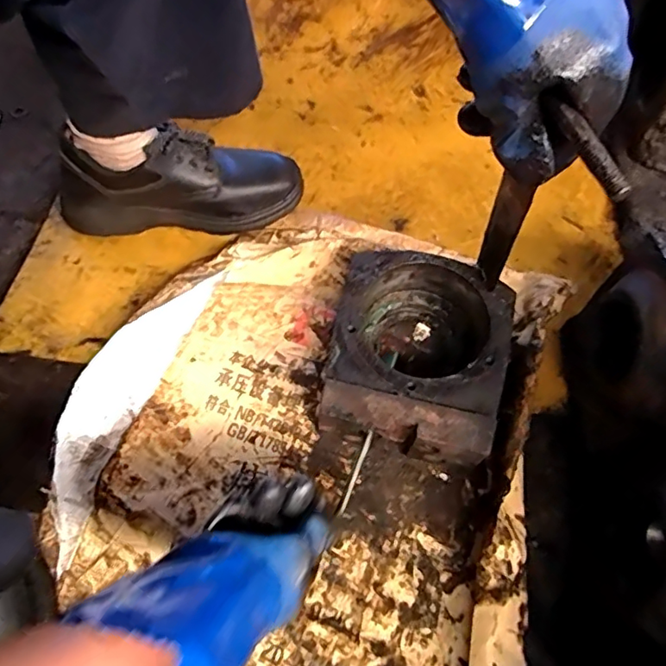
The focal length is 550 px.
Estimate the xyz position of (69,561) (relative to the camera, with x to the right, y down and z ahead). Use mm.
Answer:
(-232, 201, 481)

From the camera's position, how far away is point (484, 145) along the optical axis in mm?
683

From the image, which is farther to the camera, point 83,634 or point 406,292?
point 406,292

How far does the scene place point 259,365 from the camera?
55.1 centimetres

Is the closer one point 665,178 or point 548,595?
point 548,595

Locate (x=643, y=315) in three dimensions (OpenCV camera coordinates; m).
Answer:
(0.236, -0.013, 0.416)

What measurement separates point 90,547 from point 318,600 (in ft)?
0.679

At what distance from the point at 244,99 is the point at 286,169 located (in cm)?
13.8

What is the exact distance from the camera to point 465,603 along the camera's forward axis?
1.507 ft

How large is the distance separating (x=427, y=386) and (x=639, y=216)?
35.2cm

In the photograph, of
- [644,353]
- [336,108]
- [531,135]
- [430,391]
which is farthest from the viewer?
[336,108]

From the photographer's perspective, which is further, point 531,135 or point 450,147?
point 450,147

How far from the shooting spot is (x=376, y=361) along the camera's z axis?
0.487 metres

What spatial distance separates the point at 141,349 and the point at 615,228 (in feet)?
1.799

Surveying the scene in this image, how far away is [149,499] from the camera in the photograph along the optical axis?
19.24 inches

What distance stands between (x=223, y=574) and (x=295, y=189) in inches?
17.22

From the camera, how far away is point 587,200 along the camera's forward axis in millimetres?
654

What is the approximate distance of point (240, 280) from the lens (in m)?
0.583

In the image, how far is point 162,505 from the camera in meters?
0.488

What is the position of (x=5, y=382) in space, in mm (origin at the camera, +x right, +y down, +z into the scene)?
(-332, 50, 555)

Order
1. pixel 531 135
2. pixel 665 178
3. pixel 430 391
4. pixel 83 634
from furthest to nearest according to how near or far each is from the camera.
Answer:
pixel 665 178 > pixel 430 391 > pixel 531 135 > pixel 83 634

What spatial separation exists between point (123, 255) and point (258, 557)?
1.311ft

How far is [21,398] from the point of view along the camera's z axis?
55.6cm
